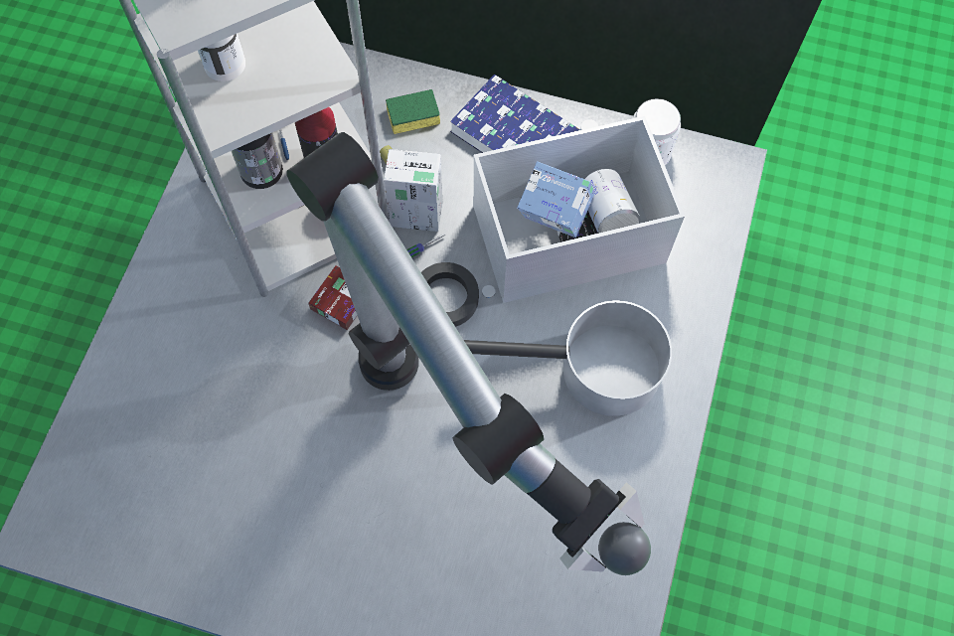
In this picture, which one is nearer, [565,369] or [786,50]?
[565,369]

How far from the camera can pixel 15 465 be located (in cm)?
232.3

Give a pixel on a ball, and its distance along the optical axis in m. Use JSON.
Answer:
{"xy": [624, 549], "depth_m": 1.303}

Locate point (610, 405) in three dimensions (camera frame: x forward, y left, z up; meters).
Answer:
(1.688, -0.215, -0.142)

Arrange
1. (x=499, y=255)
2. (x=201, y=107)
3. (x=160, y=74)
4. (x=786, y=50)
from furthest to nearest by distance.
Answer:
(x=786, y=50) > (x=499, y=255) > (x=160, y=74) > (x=201, y=107)

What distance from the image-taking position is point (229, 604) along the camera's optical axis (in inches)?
63.44

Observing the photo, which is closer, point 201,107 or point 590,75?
point 201,107

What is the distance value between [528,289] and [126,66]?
1.520m

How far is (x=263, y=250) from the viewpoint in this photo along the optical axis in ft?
6.015

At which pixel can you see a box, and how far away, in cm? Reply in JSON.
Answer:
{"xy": [334, 300], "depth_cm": 178.6}

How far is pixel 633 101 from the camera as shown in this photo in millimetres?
2259

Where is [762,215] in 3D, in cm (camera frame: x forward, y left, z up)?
(259.2, -70.7, 25.5)

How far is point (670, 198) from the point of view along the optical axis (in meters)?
1.725

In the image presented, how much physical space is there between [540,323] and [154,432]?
0.668 meters

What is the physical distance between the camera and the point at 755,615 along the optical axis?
2209 millimetres

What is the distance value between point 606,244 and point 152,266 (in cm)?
79.3

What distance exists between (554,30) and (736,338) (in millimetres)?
847

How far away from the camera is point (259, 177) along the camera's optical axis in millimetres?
1605

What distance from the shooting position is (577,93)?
2.291 meters
